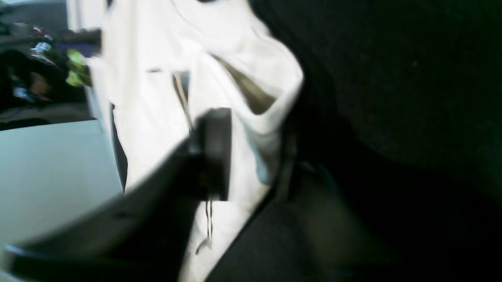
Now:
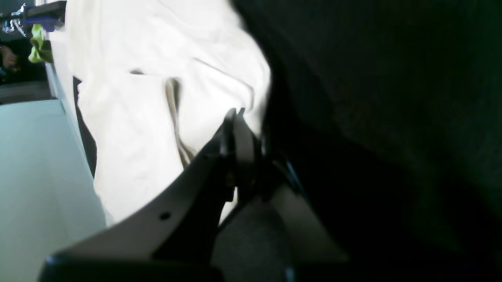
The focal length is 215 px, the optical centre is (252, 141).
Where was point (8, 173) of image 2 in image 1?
[48, 190]
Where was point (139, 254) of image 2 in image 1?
on the gripper
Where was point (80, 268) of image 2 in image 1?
on the gripper
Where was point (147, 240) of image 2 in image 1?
on the gripper
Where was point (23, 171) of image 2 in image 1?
[61, 188]
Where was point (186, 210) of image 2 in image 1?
on the gripper
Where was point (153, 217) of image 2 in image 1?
on the gripper
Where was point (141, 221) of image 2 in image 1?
on the gripper
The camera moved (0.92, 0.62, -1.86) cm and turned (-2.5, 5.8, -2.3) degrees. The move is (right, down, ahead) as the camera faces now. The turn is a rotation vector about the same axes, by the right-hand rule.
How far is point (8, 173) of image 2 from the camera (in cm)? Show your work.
Same point in image 1: (48, 190)
Lens distortion: too large to triangulate
Estimated depth ~ 69.6 cm
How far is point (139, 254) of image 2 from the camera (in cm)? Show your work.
Same point in image 1: it moves with the camera, so can't triangulate
Estimated depth ~ 4.5 cm
